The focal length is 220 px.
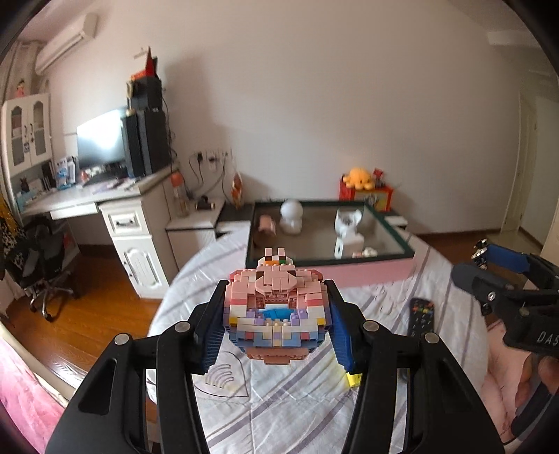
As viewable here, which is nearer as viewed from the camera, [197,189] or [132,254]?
[132,254]

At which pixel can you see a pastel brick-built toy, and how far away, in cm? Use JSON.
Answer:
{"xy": [276, 314], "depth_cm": 9.5}

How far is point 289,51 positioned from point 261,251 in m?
1.318

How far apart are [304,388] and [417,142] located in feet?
5.782

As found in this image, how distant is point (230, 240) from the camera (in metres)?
0.455

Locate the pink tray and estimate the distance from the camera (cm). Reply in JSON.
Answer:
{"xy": [370, 274], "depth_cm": 31.5}

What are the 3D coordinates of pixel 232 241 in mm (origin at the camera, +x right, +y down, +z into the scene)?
(-89, 26, 452)

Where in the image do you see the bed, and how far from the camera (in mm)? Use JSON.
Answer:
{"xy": [290, 395], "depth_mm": 178}

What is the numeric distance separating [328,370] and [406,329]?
0.129m

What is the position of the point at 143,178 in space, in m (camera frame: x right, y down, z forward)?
(-0.690, -0.267, 0.961)

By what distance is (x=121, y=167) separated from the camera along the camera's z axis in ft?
3.853

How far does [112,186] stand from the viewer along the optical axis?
0.906m

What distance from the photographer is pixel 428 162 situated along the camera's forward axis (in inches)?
54.00

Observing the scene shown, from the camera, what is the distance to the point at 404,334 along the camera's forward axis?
231 millimetres

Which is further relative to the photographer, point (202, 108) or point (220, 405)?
point (202, 108)

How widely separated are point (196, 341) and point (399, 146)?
1.708m

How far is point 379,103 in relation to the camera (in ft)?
3.851

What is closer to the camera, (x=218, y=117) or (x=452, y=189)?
(x=218, y=117)

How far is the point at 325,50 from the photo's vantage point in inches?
39.62

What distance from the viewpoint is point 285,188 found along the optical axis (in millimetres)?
1440
